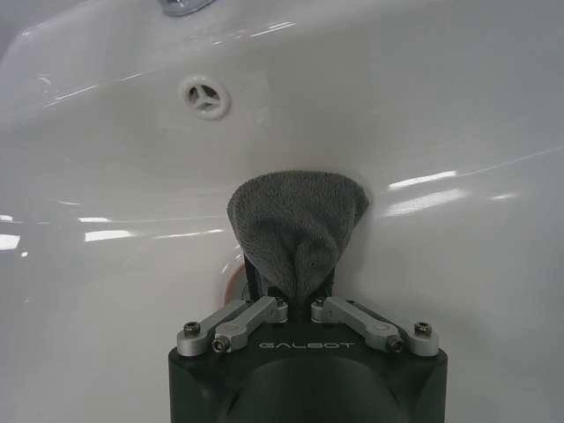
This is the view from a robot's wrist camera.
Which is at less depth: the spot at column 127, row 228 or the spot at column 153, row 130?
spot at column 153, row 130
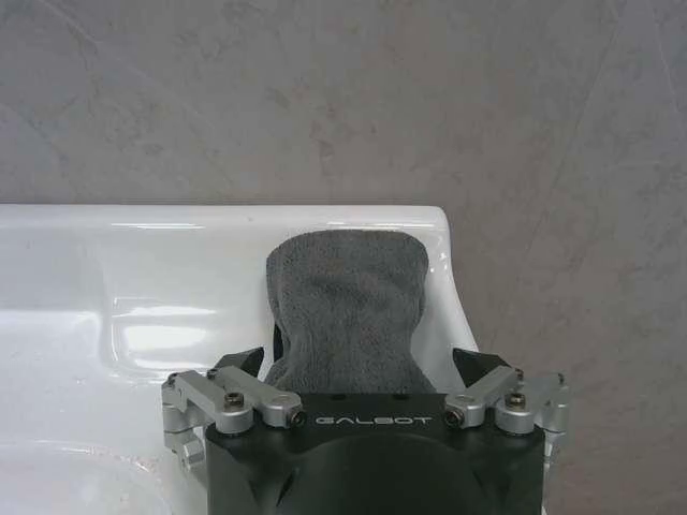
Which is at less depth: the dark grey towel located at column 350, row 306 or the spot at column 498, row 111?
dark grey towel located at column 350, row 306
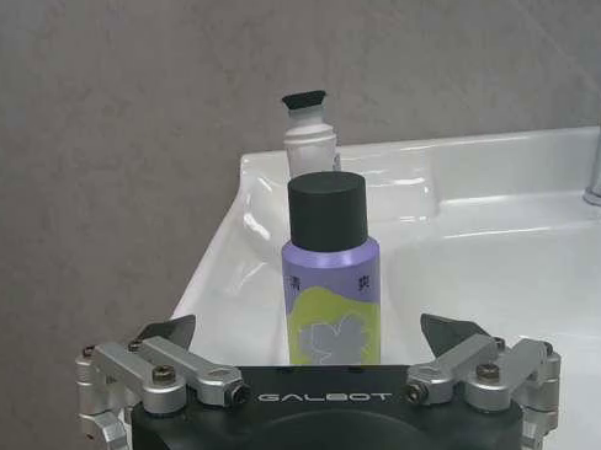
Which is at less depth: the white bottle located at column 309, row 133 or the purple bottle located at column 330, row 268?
purple bottle
